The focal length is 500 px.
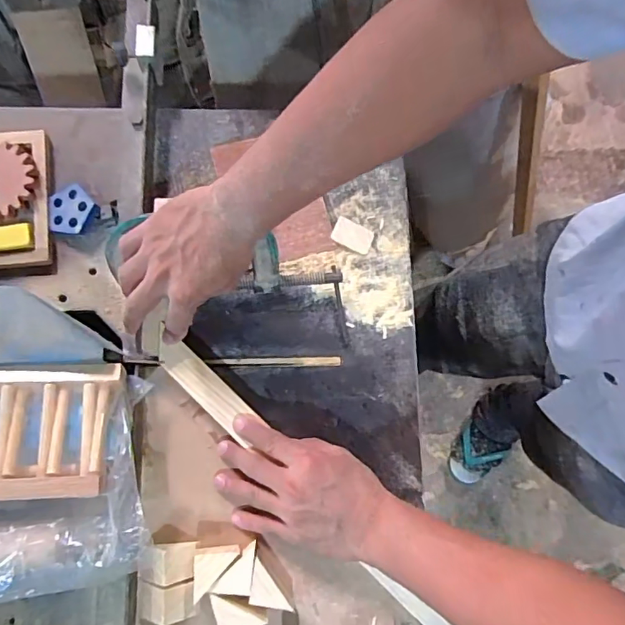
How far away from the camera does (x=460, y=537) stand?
0.395 meters

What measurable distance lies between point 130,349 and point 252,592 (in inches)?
10.73

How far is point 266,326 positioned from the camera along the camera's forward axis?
0.557m

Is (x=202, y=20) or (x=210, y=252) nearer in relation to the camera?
(x=210, y=252)

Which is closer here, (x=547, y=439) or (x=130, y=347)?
(x=130, y=347)

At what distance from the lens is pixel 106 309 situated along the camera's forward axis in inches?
21.62

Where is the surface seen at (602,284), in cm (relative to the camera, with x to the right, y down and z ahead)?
(26.6, -2.5, 46.8)

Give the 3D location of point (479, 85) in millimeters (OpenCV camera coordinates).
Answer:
(102, -139, 315)

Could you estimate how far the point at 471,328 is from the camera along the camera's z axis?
637 millimetres

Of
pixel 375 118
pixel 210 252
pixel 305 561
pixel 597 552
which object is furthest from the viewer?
pixel 597 552

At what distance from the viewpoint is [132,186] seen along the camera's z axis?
0.588 meters

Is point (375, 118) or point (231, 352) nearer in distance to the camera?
point (375, 118)

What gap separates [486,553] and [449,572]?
3.1cm

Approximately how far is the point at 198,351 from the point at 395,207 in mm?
280

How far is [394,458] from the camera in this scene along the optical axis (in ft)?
1.751

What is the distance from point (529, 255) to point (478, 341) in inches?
5.26

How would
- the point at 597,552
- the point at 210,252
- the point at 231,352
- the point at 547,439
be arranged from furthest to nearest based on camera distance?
the point at 597,552 → the point at 547,439 → the point at 231,352 → the point at 210,252

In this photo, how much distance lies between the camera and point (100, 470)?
42.9cm

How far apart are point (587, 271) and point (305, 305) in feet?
0.927

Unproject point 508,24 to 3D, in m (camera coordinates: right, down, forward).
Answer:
(0.107, -0.158, 0.283)

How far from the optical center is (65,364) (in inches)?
17.62

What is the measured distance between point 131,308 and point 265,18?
1.673ft

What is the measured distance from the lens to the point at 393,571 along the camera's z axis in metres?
0.404
